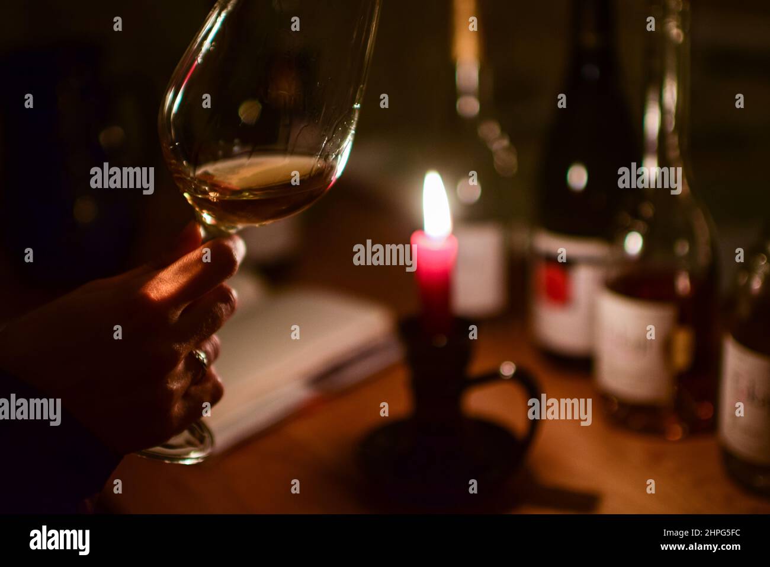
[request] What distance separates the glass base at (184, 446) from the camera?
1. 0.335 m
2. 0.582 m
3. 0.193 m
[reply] 2.
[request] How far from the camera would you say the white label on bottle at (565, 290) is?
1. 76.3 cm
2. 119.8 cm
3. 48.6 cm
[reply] 1.
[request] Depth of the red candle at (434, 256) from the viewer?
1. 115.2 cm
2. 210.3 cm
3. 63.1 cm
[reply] 3.
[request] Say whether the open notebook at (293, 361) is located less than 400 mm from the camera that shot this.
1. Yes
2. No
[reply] 2.
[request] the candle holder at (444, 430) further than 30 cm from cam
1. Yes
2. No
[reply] 1.
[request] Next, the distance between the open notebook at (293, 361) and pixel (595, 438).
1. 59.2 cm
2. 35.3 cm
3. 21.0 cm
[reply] 3.
